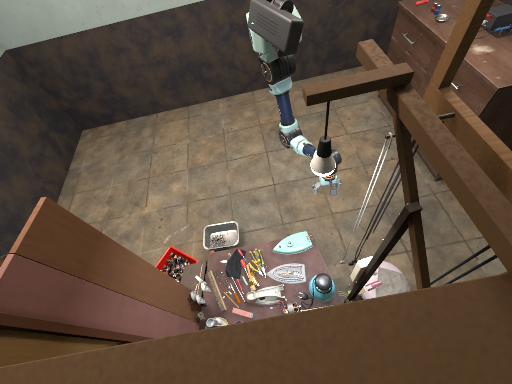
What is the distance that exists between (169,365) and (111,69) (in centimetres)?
308.5

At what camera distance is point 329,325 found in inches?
12.99

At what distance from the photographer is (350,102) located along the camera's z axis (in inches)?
107.21

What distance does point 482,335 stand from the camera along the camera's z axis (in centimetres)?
30.0

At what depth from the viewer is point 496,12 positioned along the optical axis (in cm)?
156.4

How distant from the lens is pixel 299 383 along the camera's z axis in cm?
30.2

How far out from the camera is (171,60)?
105.16 inches

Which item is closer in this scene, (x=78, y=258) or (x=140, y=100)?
(x=78, y=258)

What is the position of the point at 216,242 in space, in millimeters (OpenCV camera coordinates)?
(-317, 406, 2073)

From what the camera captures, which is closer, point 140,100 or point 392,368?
point 392,368

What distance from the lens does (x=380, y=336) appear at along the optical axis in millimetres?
315

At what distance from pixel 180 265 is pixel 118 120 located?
2172 mm

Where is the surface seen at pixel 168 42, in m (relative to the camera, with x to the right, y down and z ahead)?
(-0.857, -1.465, 2.528)

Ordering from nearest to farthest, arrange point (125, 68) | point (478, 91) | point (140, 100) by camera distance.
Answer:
point (478, 91) → point (125, 68) → point (140, 100)

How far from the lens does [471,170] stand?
0.379 meters

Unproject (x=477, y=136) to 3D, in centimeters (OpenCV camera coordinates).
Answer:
(49.7, -12.5, 57.9)

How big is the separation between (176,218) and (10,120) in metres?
1.711

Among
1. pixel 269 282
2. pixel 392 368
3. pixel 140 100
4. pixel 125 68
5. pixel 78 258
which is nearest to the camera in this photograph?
pixel 392 368

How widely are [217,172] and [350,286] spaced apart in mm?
1499

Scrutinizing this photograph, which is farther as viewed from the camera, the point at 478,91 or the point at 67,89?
the point at 67,89

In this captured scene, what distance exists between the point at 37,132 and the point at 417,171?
3.539 metres

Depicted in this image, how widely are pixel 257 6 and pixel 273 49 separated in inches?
7.35

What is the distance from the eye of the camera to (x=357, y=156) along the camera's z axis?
91.46 inches
